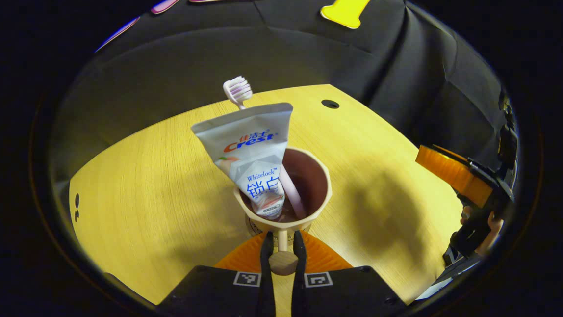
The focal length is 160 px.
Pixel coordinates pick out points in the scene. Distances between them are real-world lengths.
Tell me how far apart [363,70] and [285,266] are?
675 mm

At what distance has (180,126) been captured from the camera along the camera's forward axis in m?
0.302

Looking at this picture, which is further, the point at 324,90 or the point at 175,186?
the point at 324,90

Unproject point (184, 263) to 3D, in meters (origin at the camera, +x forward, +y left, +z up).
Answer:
(0.134, 0.133, -0.158)

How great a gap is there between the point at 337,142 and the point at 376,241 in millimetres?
227

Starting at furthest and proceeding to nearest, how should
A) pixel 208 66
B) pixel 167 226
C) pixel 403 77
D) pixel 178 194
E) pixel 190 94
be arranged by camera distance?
pixel 403 77, pixel 190 94, pixel 208 66, pixel 178 194, pixel 167 226

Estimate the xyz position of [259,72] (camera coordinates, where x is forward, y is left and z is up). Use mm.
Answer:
(325, 54, 236)

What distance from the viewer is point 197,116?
327 mm

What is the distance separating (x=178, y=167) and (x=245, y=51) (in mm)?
292

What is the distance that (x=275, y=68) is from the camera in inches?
13.15

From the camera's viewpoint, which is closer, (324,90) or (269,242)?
(269,242)

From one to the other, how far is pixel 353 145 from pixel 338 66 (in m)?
0.330

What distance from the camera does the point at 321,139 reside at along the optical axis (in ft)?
1.016

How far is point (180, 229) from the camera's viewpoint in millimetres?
167

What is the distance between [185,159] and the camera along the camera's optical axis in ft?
0.809

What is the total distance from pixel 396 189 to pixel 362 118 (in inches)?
9.66

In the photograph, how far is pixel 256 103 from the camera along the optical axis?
37.2 cm

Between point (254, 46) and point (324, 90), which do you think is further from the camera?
point (324, 90)

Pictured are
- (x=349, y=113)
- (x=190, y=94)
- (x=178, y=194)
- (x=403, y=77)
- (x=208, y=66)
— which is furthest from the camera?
(x=403, y=77)

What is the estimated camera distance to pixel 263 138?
0.091m

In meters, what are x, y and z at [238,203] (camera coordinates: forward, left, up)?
(0.208, 0.061, -0.071)

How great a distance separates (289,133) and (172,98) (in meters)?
0.274

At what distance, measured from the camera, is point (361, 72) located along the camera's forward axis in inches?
18.12
